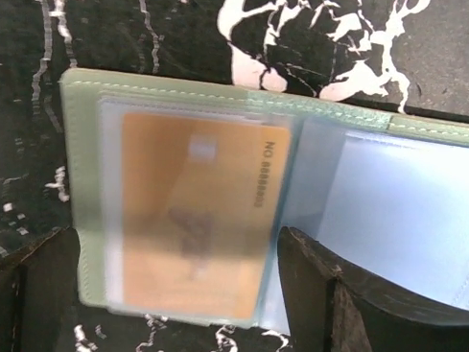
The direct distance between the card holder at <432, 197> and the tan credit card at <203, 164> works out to 3.0 inches.
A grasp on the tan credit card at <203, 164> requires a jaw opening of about 2.2 inches.
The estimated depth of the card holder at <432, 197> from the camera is 5.3 inches.
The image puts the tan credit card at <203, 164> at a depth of 5.6 inches.
